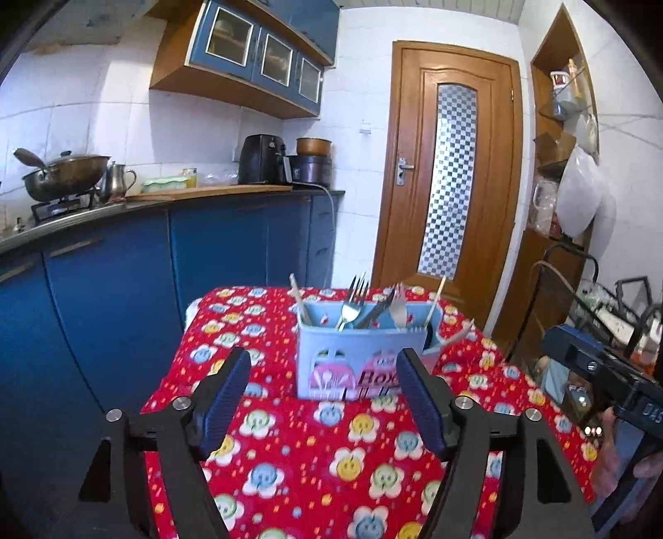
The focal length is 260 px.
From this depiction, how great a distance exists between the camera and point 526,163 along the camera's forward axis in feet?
3.500

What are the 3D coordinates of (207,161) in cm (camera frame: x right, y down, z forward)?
(-64.2, -66.4, 117.3)

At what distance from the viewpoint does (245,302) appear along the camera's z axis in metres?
0.522

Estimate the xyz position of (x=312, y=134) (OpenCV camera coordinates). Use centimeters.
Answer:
(-9.4, -105.2, 158.4)

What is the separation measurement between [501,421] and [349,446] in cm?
22.0

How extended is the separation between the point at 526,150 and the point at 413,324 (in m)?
1.553

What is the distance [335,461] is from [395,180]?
1572 mm

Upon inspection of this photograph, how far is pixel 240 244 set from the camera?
2.994ft

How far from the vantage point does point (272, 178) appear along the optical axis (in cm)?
123.7

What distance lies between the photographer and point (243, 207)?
875mm

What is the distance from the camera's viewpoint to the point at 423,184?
4.658 feet

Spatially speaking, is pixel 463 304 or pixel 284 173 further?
pixel 463 304

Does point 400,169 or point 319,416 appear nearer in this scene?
point 319,416

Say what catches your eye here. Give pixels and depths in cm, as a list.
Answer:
- wooden door [448, 183]: 135.6 cm
- red flowered tablecloth [323, 456]: 22.4 cm
- light blue utensil box [361, 360]: 28.1 cm

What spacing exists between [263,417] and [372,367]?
0.142 meters

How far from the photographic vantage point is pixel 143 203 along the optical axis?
0.511 m

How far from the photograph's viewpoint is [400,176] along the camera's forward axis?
1457mm

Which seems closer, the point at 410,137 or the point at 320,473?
the point at 320,473
